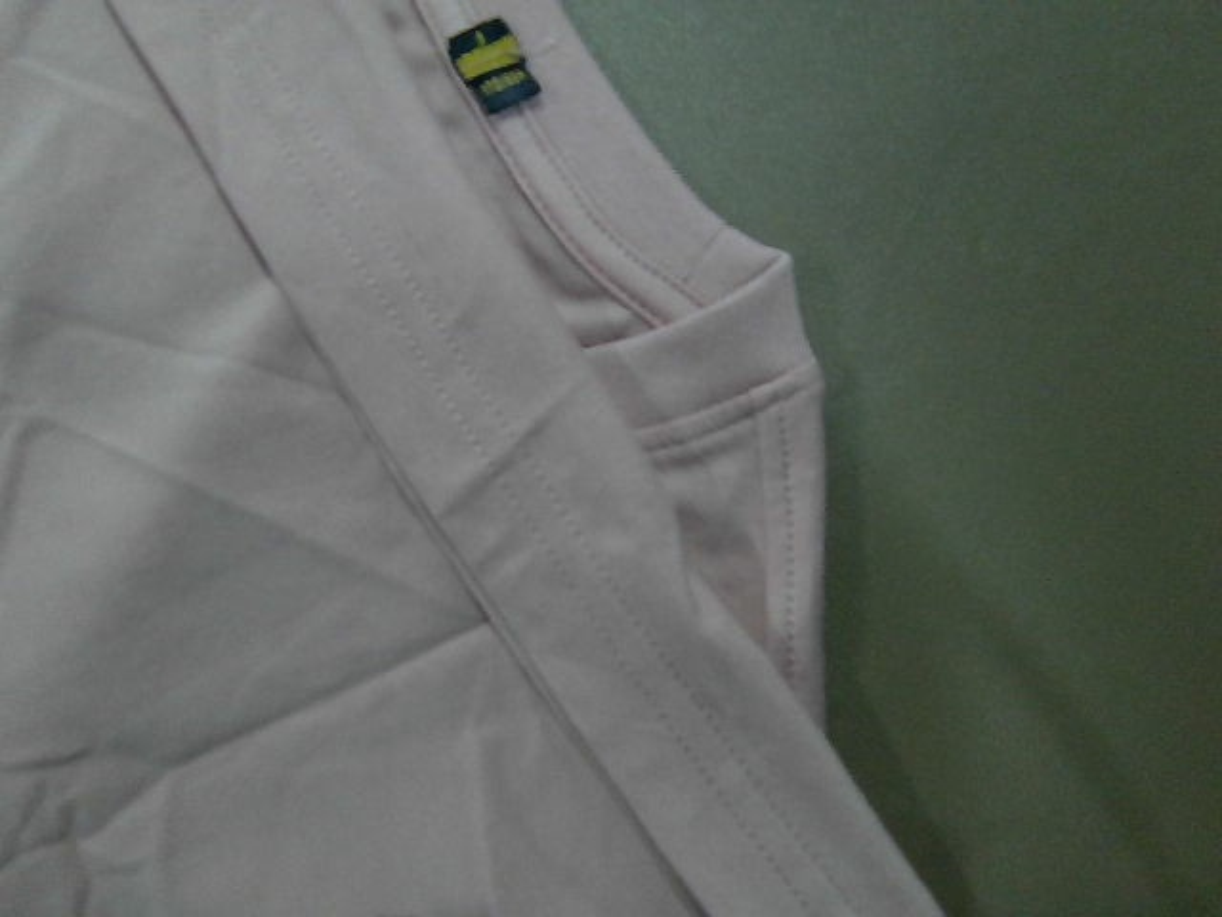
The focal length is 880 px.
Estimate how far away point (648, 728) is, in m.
0.147
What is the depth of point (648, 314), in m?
0.157
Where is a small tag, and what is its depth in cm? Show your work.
Pixel: (485, 52)
Endpoints: (465, 79), (520, 52)
Size in the image = √((520 − 465)² + (79 − 52)²) = 61 px
Real size ≈ 1.1 cm
Distance = focal length × real size ÷ size in the image = 880 × 1.1 ÷ 61 = 15.9 cm
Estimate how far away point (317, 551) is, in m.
0.151
